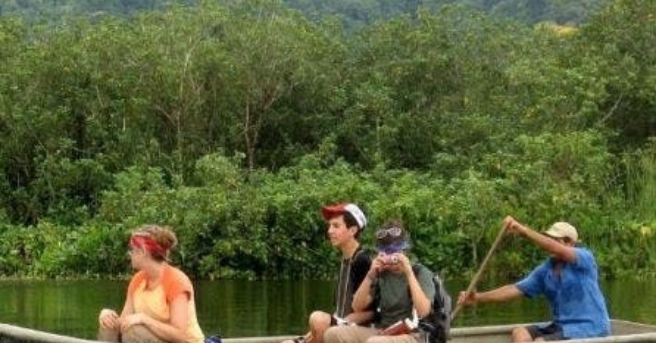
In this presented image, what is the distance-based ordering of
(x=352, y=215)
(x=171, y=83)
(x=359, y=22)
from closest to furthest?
(x=352, y=215), (x=171, y=83), (x=359, y=22)

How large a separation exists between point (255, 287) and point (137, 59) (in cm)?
862

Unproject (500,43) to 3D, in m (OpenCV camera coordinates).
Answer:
(3.28, -2.43, 36.06)

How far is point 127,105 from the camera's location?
33983 mm

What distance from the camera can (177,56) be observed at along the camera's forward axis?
111ft

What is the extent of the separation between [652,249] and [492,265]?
241cm

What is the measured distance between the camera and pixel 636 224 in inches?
1106

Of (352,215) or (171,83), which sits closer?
(352,215)

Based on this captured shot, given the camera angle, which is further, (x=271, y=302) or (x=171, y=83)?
(x=171, y=83)

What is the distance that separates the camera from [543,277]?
48.3ft

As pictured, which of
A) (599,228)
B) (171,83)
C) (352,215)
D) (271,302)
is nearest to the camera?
(352,215)

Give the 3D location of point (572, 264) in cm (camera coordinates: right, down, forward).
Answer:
(186, 71, 1446)

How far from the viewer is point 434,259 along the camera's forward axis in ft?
93.7

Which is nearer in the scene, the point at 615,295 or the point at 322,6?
the point at 615,295

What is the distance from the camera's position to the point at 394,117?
35104 millimetres

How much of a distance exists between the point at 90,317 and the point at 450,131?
15.0 meters

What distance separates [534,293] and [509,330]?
0.86 metres

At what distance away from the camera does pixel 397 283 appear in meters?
13.4

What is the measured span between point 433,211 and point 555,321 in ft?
46.2

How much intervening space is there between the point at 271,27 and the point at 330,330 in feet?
68.5

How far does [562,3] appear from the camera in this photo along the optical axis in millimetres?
58895

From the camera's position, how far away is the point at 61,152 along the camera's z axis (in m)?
33.5

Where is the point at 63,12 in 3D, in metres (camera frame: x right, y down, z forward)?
(-8.31, -5.00, 59.40)
